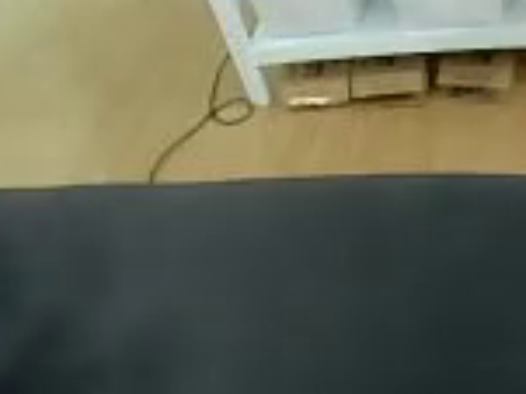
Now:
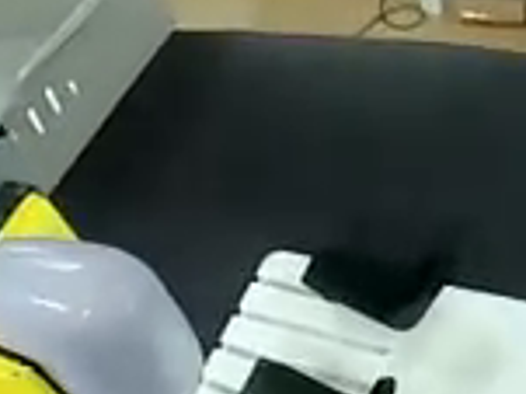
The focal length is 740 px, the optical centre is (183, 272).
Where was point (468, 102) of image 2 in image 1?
[109, 246]
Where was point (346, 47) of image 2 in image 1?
[25, 200]
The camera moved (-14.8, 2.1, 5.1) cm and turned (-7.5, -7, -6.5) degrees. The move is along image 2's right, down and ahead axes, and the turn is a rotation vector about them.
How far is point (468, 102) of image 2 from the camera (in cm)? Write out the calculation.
Same point in image 1: (109, 246)
Lens distortion: too large to triangulate
Depth ≈ 39.3 cm
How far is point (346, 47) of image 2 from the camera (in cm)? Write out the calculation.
Same point in image 1: (25, 200)
Lens distortion: too large to triangulate
Depth ≈ 46.8 cm
